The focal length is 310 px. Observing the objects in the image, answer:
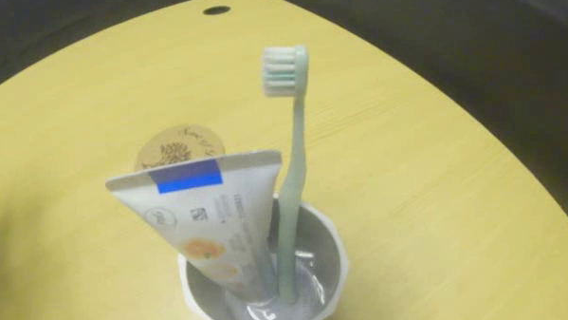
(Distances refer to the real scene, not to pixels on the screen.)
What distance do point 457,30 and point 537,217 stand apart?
1.152ft

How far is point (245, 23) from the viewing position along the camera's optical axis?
1.746 feet

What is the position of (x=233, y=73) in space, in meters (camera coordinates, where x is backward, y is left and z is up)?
(-0.402, 0.064, 0.133)

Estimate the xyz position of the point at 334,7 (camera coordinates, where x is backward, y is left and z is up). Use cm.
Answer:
(-68.1, -12.0, 43.3)

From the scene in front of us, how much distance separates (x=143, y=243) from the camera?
227 mm

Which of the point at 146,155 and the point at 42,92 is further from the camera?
the point at 42,92

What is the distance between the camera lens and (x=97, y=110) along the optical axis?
0.362m

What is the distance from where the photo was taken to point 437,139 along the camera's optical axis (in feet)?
1.072

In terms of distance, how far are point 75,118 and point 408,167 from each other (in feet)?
1.356

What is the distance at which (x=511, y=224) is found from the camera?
0.245 meters

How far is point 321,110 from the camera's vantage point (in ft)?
1.130

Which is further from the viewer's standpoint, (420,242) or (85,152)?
(85,152)

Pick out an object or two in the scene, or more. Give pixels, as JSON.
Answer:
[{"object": "cup", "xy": [212, 310]}]

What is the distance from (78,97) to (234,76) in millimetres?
239

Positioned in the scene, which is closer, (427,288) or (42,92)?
(427,288)

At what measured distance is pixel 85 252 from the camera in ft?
0.724

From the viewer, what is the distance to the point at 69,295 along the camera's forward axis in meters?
0.191

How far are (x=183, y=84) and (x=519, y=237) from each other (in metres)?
0.431
